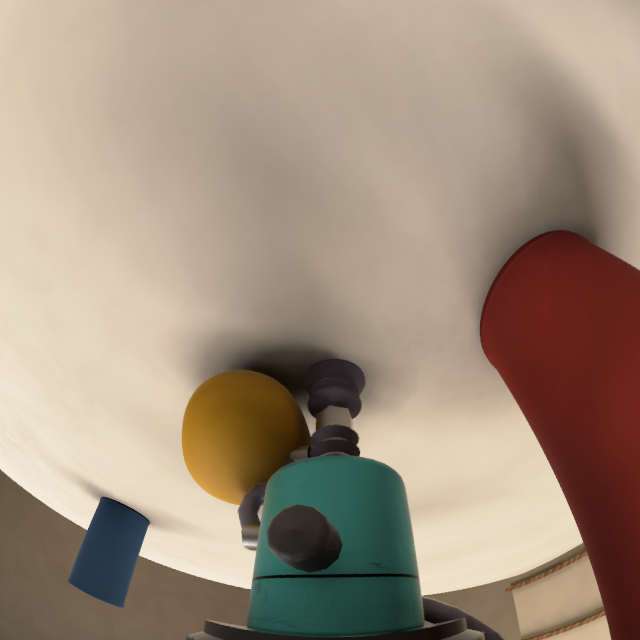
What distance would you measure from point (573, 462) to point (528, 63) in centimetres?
11.6

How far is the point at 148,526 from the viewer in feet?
0.872

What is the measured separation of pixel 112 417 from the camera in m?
0.141

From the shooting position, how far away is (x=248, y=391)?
91 millimetres

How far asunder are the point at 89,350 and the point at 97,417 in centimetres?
6.2

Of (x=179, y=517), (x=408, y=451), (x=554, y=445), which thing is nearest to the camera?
(x=554, y=445)

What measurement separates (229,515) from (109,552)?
0.159 m

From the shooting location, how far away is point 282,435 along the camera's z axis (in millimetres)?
88

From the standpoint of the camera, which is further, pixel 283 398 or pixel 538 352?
pixel 283 398

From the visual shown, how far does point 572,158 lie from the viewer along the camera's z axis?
2.58 inches

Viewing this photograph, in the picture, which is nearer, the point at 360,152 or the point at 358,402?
the point at 360,152

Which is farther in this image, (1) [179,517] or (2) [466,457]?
(1) [179,517]

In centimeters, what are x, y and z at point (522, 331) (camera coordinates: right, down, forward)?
(6.0, 0.3, 7.3)

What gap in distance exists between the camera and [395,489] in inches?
2.43

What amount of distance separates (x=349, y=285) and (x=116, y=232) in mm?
86

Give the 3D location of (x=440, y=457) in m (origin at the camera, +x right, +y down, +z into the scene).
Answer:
(0.069, 0.079, 0.147)

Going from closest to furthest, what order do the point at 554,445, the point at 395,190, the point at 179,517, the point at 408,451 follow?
the point at 554,445, the point at 395,190, the point at 408,451, the point at 179,517

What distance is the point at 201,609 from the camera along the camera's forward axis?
82.96 inches

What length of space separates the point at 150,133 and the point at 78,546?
4340 millimetres

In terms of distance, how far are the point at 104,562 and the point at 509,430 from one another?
0.374 meters

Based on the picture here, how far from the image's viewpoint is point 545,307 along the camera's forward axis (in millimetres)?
66

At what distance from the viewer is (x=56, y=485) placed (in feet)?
0.852

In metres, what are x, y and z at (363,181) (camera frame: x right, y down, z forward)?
(0.013, -0.040, 0.078)
